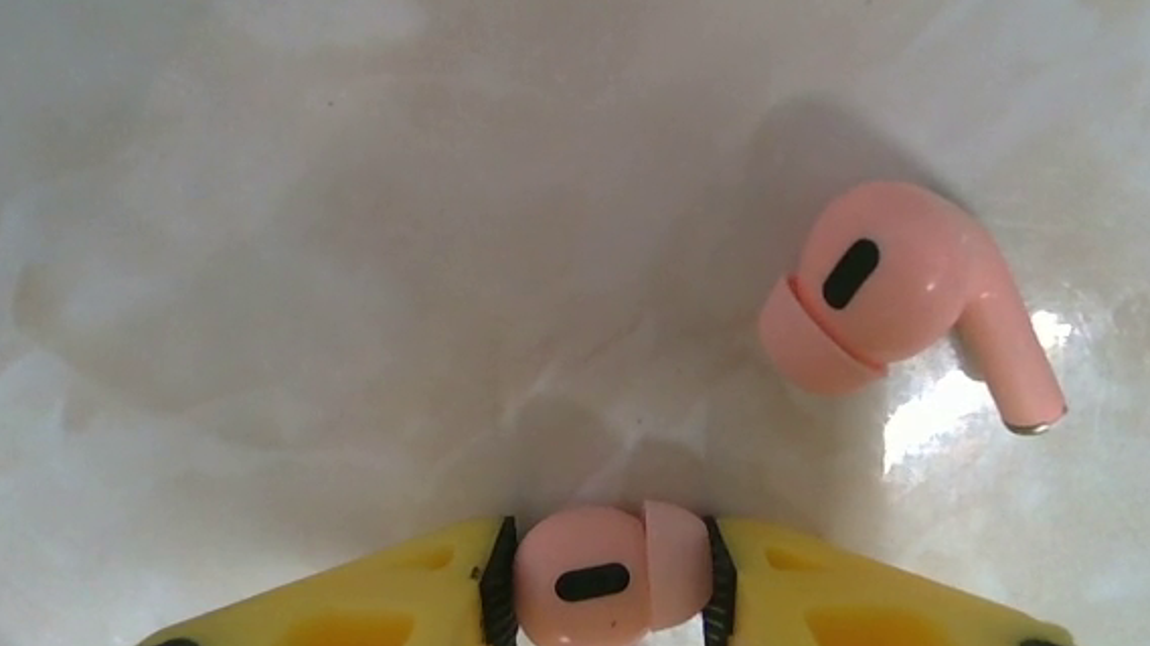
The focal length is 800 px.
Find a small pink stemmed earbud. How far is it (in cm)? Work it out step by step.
Pixel: (604, 576)
Opposite edges: (516, 556), (663, 628)
Apparent size = √((663 - 516)² + (628 - 556)²) = 164 px
Actual size ≈ 1.8 cm
Depth = focal length · actual size / apparent size = 800 · 1.8 / 164 = 8.8 cm
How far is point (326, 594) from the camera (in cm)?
7.1
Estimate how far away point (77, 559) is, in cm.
9.8
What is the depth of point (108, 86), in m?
0.078
